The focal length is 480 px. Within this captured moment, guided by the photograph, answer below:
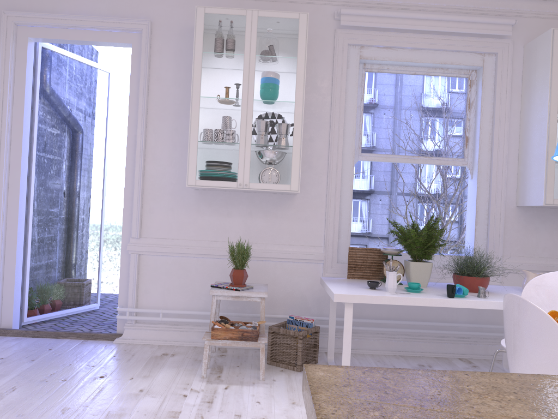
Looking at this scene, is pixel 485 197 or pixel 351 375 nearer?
pixel 351 375

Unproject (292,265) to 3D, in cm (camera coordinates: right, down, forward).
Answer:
(11, 45, 389)

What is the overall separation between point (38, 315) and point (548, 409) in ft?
14.4

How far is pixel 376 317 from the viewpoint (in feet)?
12.8

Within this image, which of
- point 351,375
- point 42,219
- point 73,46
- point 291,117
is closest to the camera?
point 351,375

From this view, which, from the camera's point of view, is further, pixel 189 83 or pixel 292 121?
pixel 189 83

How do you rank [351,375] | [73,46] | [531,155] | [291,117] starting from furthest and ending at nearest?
[73,46]
[531,155]
[291,117]
[351,375]

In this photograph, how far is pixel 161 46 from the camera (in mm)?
3871

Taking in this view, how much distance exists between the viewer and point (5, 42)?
381 cm

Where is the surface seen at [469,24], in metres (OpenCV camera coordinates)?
(1.52, -1.47, 3.85)

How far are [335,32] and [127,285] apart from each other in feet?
8.67

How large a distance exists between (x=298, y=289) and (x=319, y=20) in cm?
218

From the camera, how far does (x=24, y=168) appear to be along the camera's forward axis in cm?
394

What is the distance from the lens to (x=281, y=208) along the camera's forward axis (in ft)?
12.8

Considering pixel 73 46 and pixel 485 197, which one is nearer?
pixel 485 197

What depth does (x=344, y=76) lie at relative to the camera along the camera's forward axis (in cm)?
391

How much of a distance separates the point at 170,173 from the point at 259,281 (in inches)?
44.1

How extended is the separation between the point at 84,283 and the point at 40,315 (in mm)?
537

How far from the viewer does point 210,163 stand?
3.48 metres

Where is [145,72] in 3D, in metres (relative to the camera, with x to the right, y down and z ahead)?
(-1.06, -1.08, 3.84)

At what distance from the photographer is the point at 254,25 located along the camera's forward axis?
3.49 metres

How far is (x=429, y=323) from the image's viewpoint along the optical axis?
385cm

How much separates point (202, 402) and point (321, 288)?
149cm
